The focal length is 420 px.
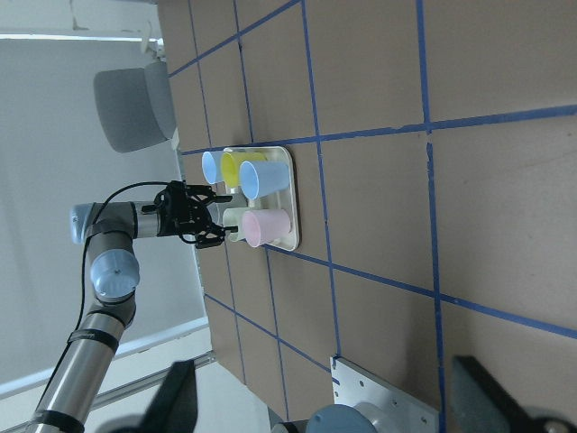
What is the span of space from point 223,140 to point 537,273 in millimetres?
797

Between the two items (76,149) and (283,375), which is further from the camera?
(76,149)

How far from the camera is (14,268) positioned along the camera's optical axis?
1942 mm

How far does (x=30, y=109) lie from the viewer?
1960mm

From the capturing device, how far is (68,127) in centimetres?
205.0

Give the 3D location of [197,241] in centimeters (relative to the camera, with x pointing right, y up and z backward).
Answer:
(-19.6, -5.6, -85.2)

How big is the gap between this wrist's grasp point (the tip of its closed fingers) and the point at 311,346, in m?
0.790

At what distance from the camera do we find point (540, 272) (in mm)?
468

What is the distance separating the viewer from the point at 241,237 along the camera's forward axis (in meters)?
0.944

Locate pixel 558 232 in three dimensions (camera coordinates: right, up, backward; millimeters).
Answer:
(282, -20, -443)

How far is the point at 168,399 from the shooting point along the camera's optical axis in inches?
4.65

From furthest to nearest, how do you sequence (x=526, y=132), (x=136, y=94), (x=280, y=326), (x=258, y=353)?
(x=136, y=94), (x=258, y=353), (x=280, y=326), (x=526, y=132)

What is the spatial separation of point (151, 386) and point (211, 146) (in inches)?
29.95

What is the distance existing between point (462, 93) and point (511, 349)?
32.1 cm

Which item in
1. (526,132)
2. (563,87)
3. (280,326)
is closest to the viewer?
(563,87)

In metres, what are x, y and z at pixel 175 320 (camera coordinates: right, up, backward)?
(-0.675, -0.610, -2.379)

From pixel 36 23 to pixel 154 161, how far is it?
0.836 m

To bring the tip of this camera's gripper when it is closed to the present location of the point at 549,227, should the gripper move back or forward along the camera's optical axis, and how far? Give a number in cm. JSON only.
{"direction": "forward", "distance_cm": 29.0}

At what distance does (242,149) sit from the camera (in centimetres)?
96.3

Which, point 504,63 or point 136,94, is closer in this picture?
point 504,63

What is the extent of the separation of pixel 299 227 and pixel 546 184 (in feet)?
1.614

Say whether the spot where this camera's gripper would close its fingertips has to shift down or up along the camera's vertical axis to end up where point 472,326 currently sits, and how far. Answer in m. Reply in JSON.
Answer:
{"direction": "down", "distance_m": 0.090}

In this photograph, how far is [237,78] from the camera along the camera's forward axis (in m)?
0.949

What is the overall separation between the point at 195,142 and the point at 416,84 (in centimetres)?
81.7

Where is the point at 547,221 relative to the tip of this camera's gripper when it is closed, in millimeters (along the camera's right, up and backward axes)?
(264, 52, -291)

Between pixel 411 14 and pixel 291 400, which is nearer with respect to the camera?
pixel 411 14

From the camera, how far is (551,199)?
44.2cm
